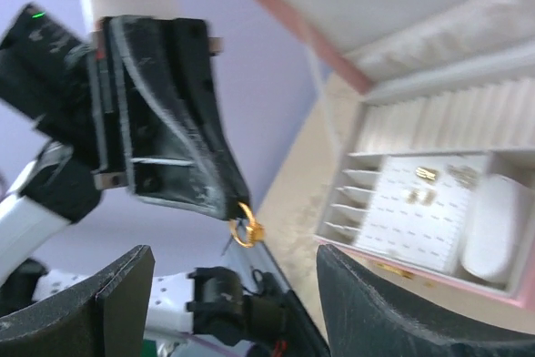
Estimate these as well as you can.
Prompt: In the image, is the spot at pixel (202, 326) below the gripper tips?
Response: yes

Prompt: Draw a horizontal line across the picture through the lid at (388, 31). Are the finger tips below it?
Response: yes

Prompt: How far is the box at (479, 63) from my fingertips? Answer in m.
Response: 0.293

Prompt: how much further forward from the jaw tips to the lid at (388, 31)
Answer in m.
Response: 0.267

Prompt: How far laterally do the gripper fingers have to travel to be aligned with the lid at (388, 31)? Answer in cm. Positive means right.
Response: +13.7

